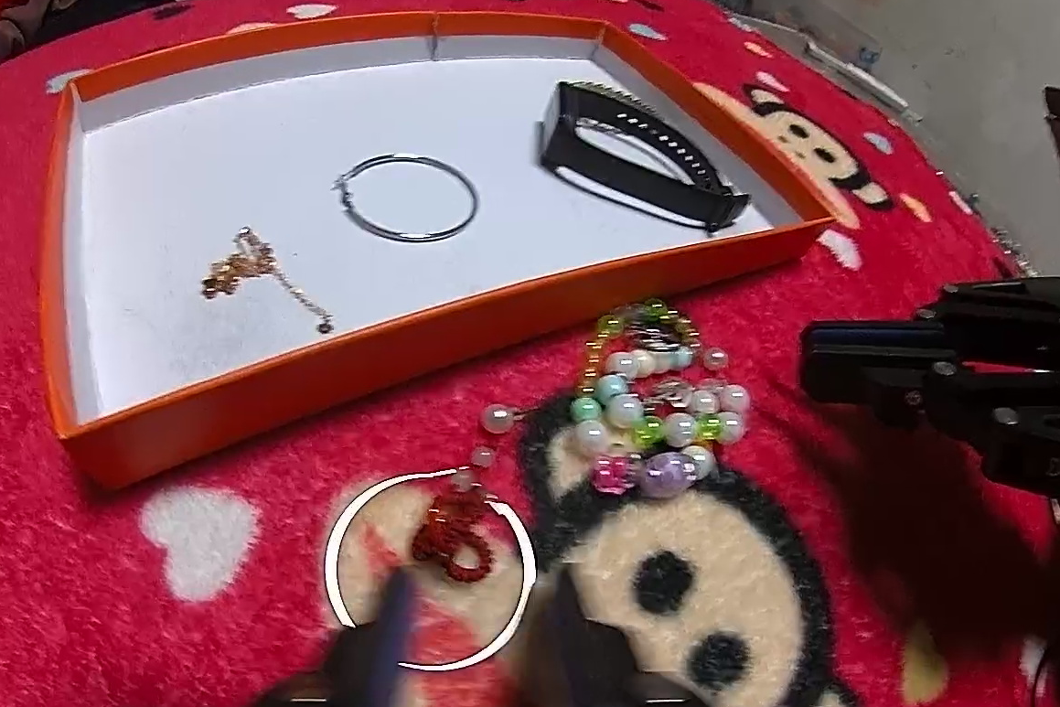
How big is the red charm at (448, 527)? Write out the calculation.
True size: about 2.1 cm
Endpoints: (444, 493), (455, 580)
Size in the image = sqrt((455 - 444)^2 + (580 - 493)^2) = 88 px
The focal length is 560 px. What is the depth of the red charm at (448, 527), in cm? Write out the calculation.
Depth = focal length * true size / size in the image = 560 * 2.1 / 88 = 13.4 cm
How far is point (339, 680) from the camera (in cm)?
8.3
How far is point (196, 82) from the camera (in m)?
0.196
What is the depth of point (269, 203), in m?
0.177
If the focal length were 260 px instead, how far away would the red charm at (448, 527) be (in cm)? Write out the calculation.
Depth = focal length * true size / size in the image = 260 * 2.1 / 88 = 6.2 cm
